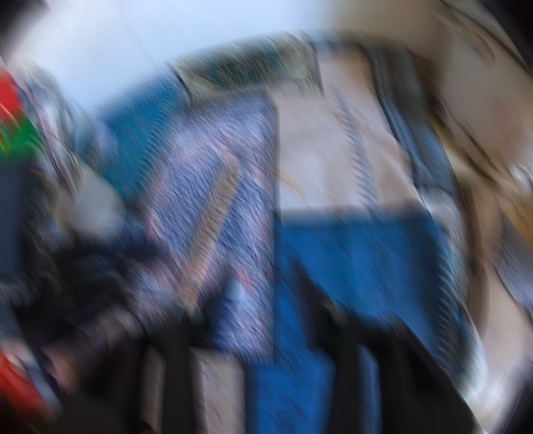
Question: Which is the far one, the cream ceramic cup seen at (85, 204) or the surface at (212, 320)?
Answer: cream ceramic cup seen at (85, 204)

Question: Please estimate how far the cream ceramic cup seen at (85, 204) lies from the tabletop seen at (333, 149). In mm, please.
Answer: 319

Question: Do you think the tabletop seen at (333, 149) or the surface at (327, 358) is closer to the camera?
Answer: surface at (327, 358)

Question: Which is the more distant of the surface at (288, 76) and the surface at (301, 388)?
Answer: surface at (288, 76)

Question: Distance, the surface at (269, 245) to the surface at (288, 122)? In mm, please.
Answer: 166

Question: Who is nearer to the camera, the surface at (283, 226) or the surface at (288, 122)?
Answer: surface at (283, 226)

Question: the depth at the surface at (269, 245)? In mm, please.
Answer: 198

